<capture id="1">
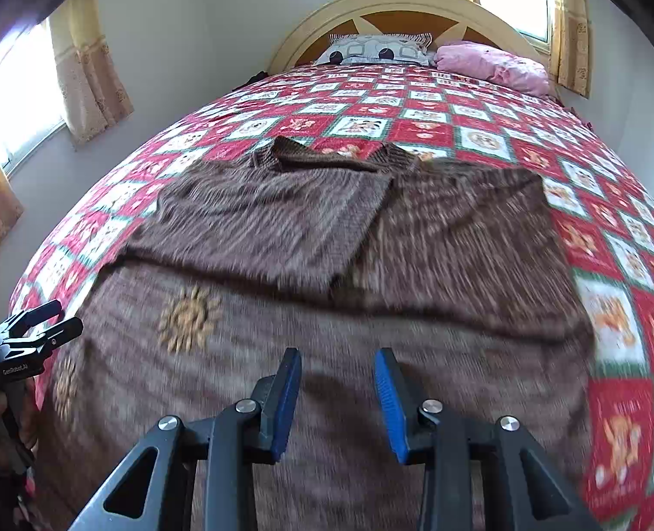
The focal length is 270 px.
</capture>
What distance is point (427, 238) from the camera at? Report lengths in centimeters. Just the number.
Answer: 16.5
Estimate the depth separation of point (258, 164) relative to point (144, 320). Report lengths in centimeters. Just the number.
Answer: 12.4
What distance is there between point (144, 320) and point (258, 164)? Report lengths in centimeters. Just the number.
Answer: 21.0
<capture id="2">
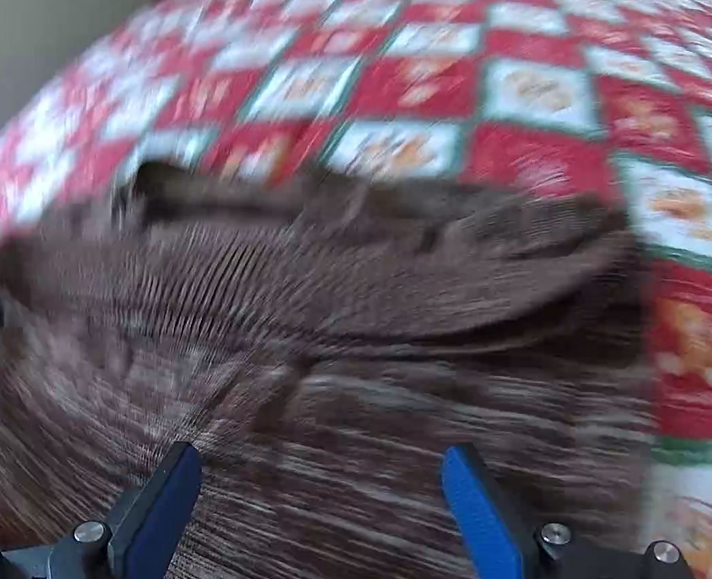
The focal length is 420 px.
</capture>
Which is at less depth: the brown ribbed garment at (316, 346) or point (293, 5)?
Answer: brown ribbed garment at (316, 346)
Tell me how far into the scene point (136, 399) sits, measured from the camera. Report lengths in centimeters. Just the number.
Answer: 17.8
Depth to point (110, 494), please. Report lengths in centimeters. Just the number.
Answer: 15.0
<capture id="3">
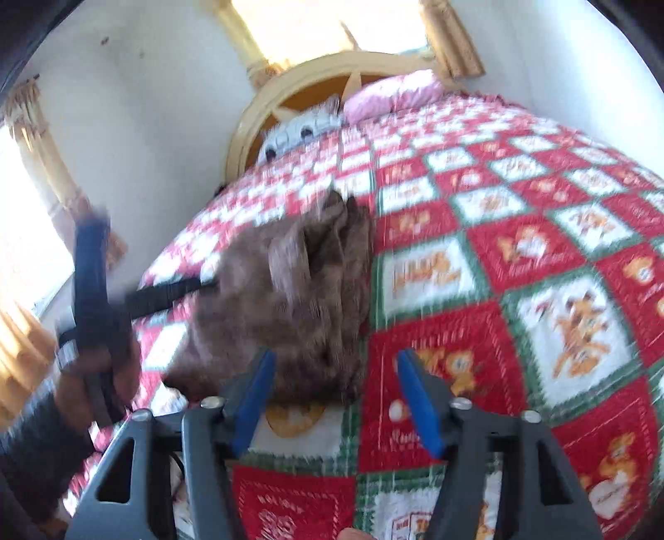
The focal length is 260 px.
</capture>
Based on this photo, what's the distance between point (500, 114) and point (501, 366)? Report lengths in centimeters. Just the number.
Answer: 80.8
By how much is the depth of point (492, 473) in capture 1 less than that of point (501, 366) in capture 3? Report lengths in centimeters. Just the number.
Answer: 6.9
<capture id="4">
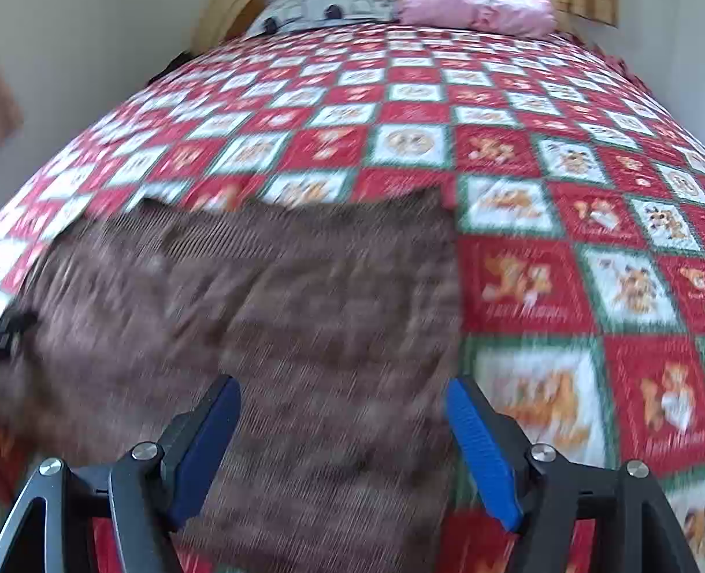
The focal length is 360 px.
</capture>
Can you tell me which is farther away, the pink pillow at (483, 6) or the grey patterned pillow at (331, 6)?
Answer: grey patterned pillow
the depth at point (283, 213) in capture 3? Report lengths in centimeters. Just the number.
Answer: 48.6
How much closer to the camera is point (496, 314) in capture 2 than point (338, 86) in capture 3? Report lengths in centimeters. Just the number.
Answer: 114.2
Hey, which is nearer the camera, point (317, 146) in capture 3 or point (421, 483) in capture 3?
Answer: point (421, 483) in capture 3
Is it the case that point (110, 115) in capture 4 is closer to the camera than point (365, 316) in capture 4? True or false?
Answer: false
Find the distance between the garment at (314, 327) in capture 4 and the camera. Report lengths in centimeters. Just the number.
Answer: 19.5
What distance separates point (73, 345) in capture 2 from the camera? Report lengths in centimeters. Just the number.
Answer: 20.9
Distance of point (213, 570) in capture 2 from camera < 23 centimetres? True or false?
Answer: true
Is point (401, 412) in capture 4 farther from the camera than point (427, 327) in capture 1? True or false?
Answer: true
